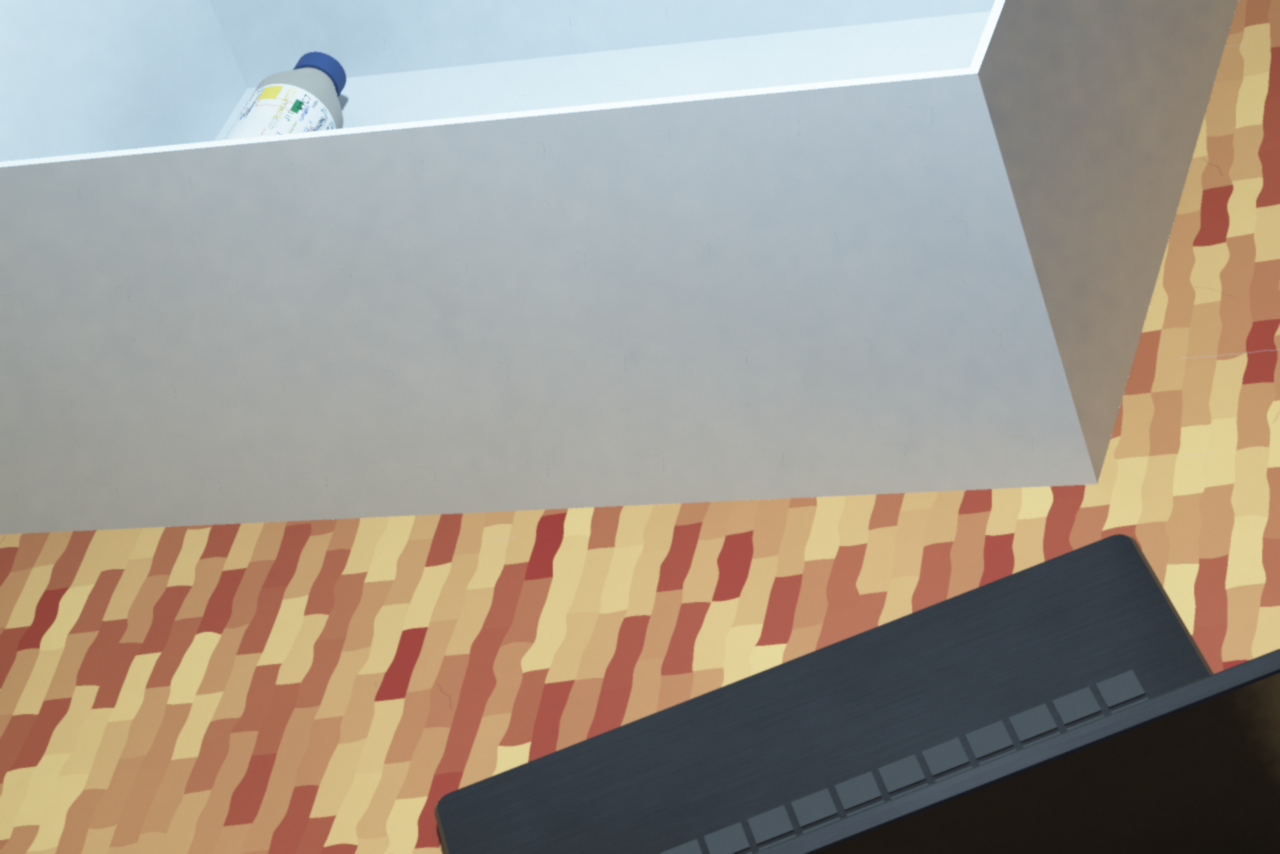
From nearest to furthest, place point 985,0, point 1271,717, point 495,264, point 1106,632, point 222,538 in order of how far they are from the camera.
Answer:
point 1271,717 < point 1106,632 < point 495,264 < point 222,538 < point 985,0

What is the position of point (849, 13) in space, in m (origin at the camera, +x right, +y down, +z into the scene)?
(0.114, -0.225, 1.919)

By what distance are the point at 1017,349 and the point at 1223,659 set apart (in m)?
0.168

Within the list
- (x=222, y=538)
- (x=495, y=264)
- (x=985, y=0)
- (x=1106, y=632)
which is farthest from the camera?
(x=985, y=0)

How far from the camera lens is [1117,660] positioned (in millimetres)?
1442

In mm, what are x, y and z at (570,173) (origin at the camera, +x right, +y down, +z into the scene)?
(-30, -110, 1526)

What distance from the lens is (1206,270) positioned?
1.655 m

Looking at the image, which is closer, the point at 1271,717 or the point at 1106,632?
the point at 1271,717

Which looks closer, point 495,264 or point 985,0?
point 495,264

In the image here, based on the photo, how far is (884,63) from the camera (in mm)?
1882

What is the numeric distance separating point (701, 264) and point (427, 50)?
52.5 cm

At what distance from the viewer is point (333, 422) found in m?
1.667

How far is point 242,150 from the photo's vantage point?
1572 mm

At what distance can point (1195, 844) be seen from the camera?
1273mm

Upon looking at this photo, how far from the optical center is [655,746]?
148.7cm

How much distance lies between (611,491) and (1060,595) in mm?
252

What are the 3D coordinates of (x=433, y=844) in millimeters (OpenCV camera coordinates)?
(-88, 178, 1500)

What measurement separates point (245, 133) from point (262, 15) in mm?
140

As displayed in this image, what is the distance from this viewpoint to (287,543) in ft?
5.597

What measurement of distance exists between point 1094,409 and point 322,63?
60.9 centimetres

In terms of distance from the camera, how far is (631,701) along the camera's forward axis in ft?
5.034

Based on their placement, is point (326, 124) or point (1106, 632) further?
point (326, 124)

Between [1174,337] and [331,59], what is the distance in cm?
58.7
